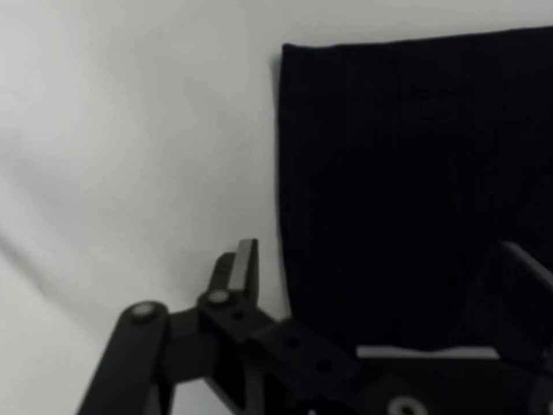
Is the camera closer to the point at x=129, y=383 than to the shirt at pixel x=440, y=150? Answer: Yes
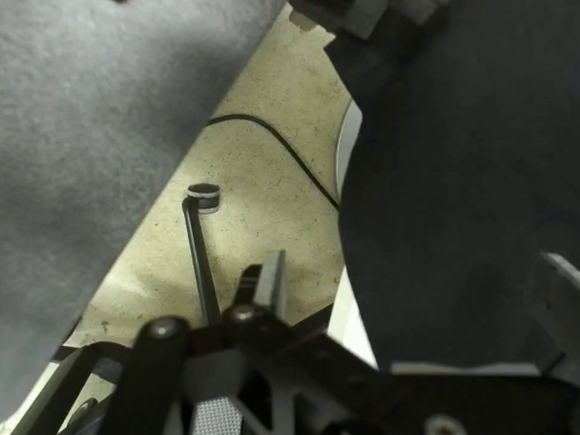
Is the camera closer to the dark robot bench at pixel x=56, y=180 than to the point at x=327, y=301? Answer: Yes
